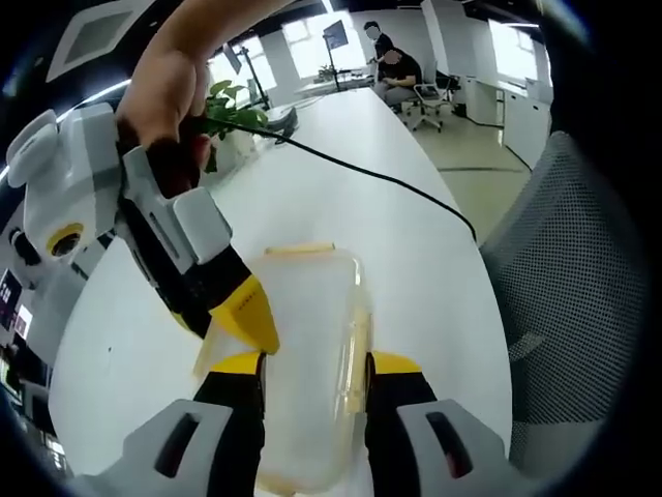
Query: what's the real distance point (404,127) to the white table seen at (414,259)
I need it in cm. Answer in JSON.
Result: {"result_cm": 46.5}
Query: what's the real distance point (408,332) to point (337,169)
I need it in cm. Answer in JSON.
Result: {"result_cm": 33.4}
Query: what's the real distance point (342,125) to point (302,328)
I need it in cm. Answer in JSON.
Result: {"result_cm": 63.2}
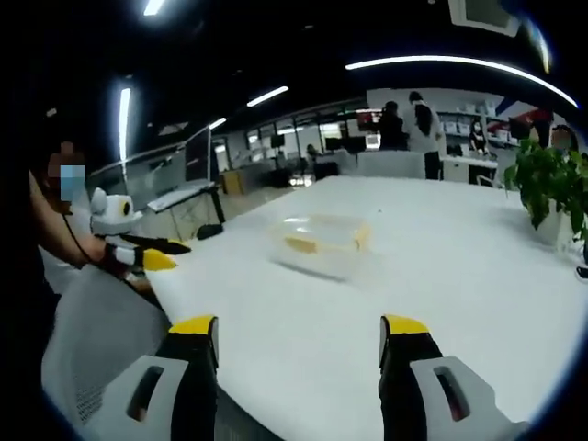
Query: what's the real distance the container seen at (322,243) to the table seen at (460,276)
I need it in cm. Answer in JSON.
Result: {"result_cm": 26.1}
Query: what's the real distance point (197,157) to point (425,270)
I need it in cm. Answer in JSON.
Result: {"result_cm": 88.2}
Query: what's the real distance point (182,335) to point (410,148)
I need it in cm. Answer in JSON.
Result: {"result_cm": 264.1}
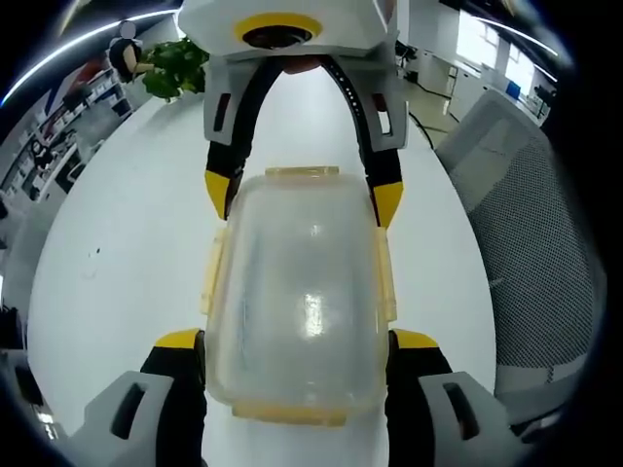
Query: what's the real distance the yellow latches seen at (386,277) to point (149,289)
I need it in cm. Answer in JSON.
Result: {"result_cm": 26.0}
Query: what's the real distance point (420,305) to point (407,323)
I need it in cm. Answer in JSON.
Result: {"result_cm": 2.2}
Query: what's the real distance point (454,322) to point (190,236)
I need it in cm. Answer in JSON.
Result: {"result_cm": 31.6}
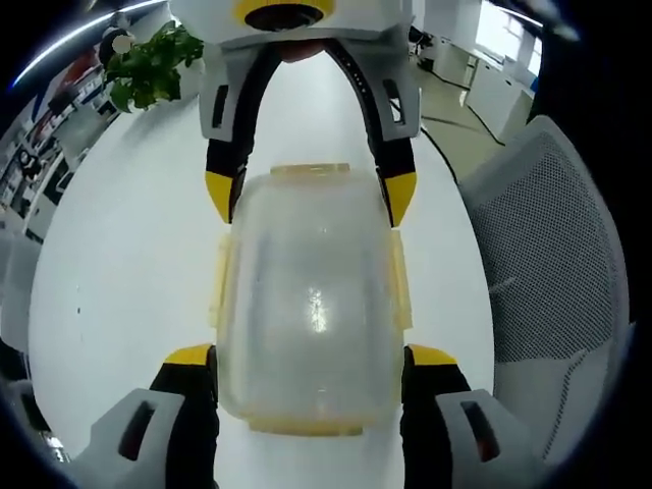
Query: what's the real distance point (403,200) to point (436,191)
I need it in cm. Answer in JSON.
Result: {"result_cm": 14.7}
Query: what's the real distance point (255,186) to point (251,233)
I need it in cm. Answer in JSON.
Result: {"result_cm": 4.3}
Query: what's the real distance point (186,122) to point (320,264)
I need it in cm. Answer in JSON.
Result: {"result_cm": 45.4}
